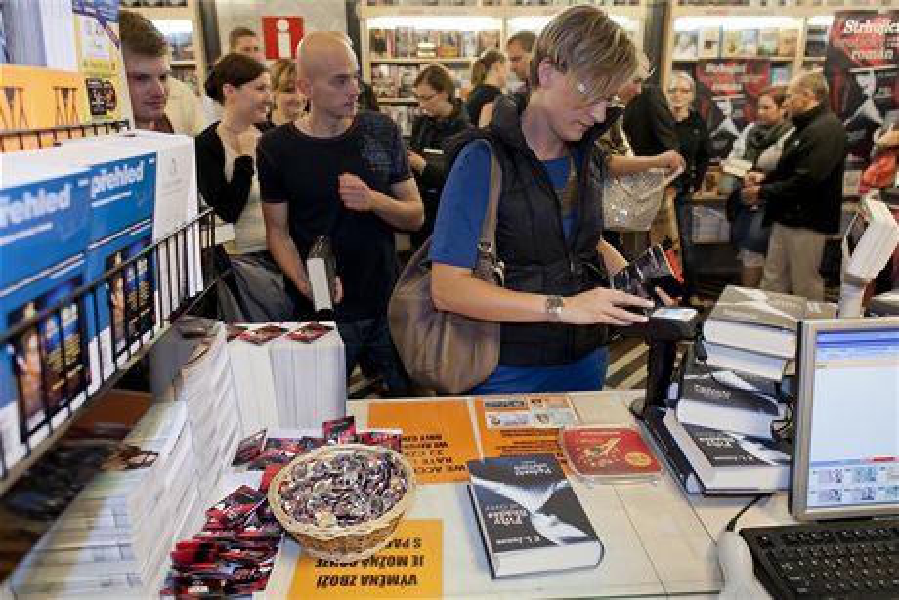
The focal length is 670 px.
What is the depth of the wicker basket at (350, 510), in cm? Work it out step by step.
Endpoints: (266, 495), (413, 495)
Actual size: about 21.1 cm
Size in pixels = 413 - 266 = 147 px
Distance = focal length * actual size / size in pixels = 670 * 21.1 / 147 = 96.2 cm
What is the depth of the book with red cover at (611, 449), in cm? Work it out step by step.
Endpoints: (563, 453), (655, 453)
Actual size: about 18.0 cm
Size in pixels = 655 - 563 = 92 px
Distance = focal length * actual size / size in pixels = 670 * 18.0 / 92 = 131.1 cm
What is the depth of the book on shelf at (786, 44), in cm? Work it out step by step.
Endpoints: (788, 28), (788, 57)
Actual size: about 22.9 cm
Size in pixels = 57 - 28 = 29 px
Distance = focal length * actual size / size in pixels = 670 * 22.9 / 29 = 529.1 cm
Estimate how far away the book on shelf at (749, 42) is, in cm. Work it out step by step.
Endpoints: (748, 29), (748, 55)
Actual size: about 21.3 cm
Size in pixels = 55 - 29 = 26 px
Distance = focal length * actual size / size in pixels = 670 * 21.3 / 26 = 548.9 cm
